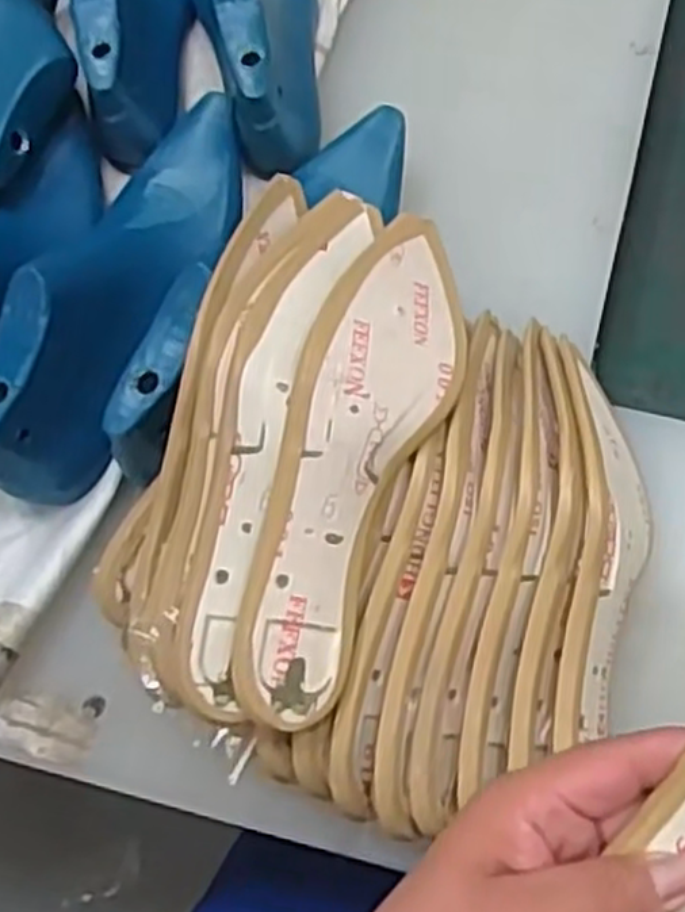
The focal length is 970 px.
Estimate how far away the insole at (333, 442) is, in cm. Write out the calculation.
Edge pixels: (428, 221), (249, 719)
True size: about 23.7 cm
Apparent size = sqrt((428 - 249)^2 + (719 - 221)^2) = 529 px
Distance from the camera = focal length * true size / apparent size = 970 * 23.7 / 529 = 43.5 cm
